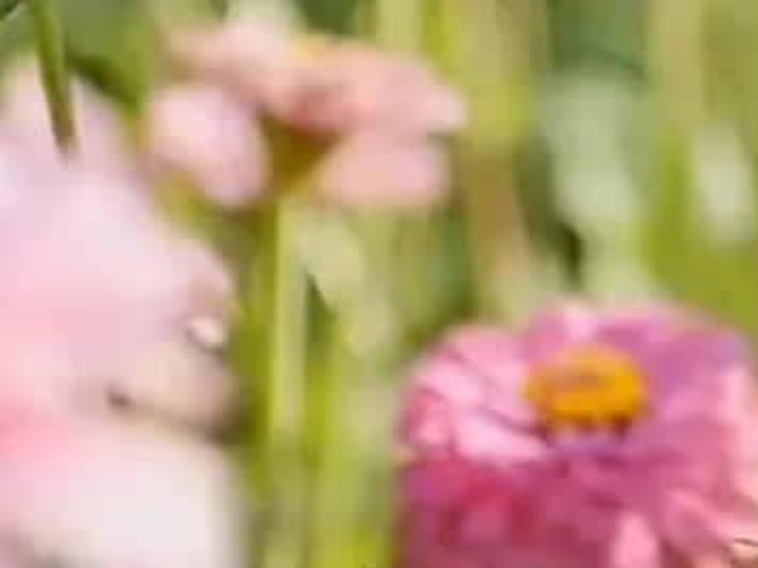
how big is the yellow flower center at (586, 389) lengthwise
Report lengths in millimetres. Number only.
22
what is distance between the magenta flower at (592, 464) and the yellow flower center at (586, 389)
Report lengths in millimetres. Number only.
21
